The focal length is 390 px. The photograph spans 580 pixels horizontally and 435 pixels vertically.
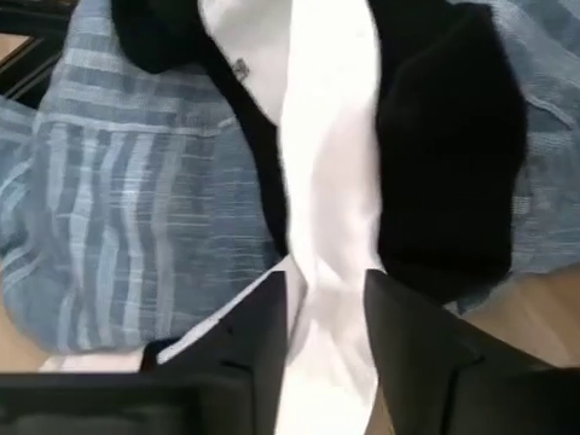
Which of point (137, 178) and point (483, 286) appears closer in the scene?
point (483, 286)

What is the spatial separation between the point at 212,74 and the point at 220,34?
19 millimetres

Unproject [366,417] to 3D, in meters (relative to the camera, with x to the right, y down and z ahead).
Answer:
(0.028, 0.072, 0.141)

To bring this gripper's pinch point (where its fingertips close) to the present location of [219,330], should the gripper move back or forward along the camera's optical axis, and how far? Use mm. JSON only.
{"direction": "back", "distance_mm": 39}

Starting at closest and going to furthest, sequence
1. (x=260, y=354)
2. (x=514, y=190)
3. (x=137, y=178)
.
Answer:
1. (x=260, y=354)
2. (x=514, y=190)
3. (x=137, y=178)

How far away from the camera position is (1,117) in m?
0.31

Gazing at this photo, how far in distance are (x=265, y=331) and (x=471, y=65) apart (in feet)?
0.26

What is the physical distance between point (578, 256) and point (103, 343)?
222mm

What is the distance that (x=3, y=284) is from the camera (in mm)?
249

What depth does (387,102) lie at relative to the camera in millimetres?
118

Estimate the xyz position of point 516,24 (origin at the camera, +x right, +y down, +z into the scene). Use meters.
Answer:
(0.073, -0.062, 0.125)

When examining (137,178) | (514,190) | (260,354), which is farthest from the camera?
(137,178)

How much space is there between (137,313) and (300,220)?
121 mm

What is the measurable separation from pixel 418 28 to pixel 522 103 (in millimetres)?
40

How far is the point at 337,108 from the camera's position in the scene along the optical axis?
0.12 meters

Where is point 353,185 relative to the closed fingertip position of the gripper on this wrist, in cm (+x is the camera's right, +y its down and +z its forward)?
(0.9, -2.9, 1.6)

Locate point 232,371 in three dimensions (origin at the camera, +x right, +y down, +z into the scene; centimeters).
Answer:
(-0.8, 2.2, 5.6)

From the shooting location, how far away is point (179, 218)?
18.8cm

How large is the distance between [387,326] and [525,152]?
2.51 inches

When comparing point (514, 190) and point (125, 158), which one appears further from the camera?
point (125, 158)

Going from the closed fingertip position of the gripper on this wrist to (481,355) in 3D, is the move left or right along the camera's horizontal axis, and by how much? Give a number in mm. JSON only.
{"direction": "right", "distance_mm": 18}

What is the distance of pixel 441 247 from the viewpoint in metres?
0.13

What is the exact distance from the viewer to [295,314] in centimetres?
12.1

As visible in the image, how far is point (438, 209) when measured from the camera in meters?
0.12

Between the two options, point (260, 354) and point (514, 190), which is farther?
point (514, 190)

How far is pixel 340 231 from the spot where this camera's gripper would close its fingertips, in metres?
0.02

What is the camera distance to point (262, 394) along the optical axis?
0.07 meters
